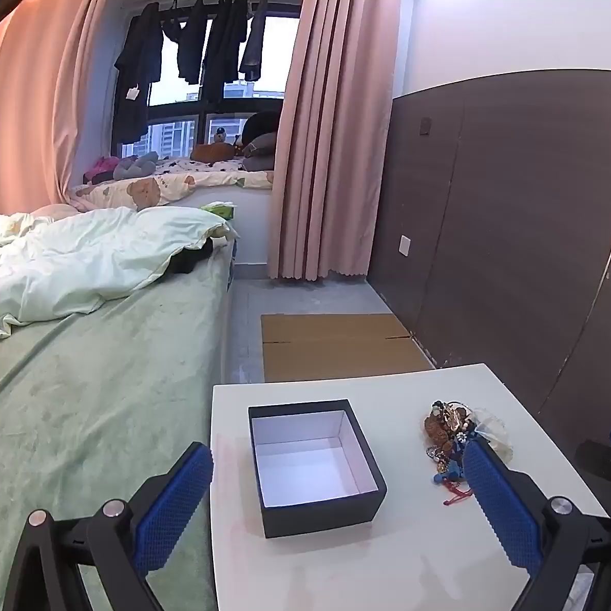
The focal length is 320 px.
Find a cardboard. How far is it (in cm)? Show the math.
Pixel: (302, 347)
Edge pixels: (262, 348), (414, 342)
Apparent size = √((414 − 262)² + (348 − 342)²) = 152 px
Actual size ≈ 68.3 cm
Distance = focal length × actual size / apparent size = 320 × 68.3 / 152 = 143.8 cm
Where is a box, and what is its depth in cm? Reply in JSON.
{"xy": [319, 479], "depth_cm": 30.6}
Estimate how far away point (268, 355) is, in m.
1.236
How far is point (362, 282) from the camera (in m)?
1.989
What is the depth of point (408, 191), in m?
1.382
